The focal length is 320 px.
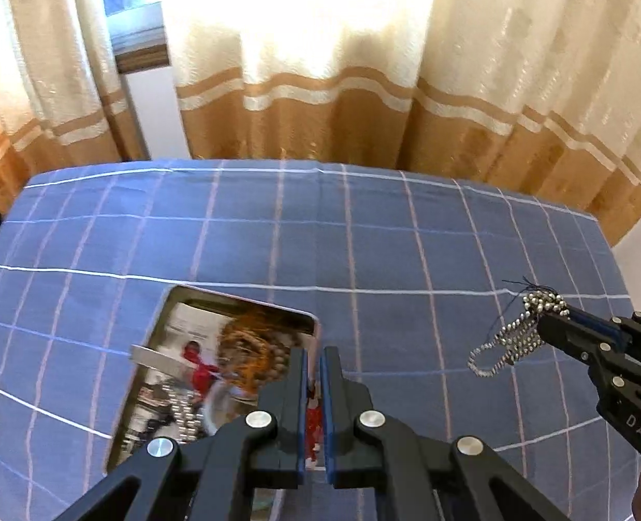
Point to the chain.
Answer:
[512,337]

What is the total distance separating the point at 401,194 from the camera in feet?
1.421

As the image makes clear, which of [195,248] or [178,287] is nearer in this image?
[178,287]

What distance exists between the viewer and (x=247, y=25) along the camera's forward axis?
484 mm

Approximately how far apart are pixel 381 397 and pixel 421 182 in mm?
314

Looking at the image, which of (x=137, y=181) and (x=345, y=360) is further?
(x=137, y=181)

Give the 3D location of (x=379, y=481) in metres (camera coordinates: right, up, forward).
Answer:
(0.015, -0.054, 0.063)

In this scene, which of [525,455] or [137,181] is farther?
[137,181]

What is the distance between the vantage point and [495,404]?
27.7 cm

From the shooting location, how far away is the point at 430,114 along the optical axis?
695 millimetres

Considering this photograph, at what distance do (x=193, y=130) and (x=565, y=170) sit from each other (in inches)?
45.63

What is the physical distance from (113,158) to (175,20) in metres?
0.407

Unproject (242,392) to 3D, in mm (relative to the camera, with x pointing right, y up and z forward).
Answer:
(-66, -111, 246)

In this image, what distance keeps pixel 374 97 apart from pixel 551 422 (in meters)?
0.755

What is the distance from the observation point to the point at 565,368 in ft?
0.989

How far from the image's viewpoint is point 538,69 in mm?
523

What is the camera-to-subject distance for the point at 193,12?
1.547ft

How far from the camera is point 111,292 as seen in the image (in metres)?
0.316
